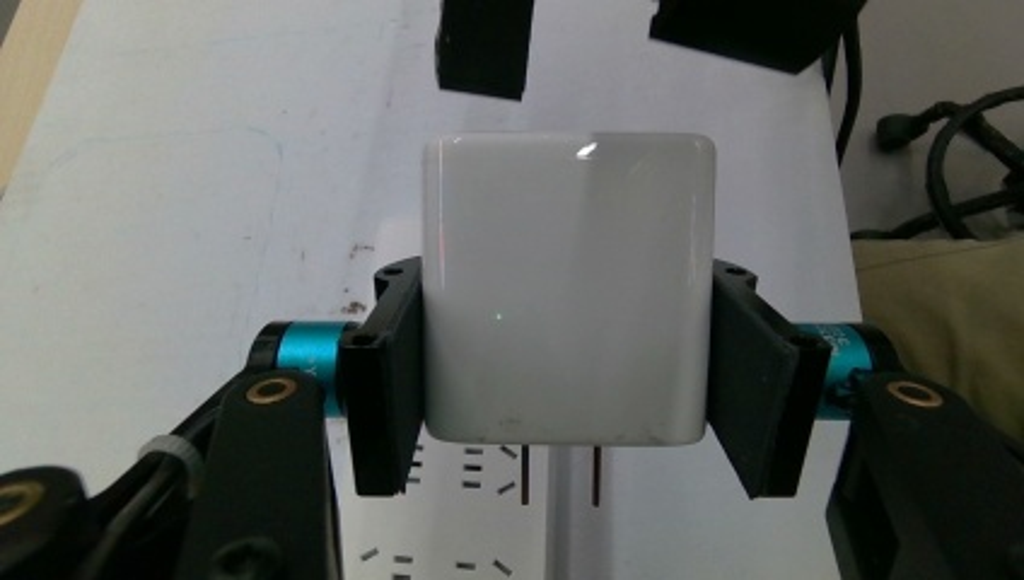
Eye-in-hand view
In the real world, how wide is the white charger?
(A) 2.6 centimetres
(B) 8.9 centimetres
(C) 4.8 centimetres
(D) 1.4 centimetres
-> (C)
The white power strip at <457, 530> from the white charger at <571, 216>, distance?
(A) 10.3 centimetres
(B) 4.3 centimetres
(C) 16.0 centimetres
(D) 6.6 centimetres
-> (C)
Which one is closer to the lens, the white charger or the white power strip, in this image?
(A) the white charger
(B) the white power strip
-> (A)
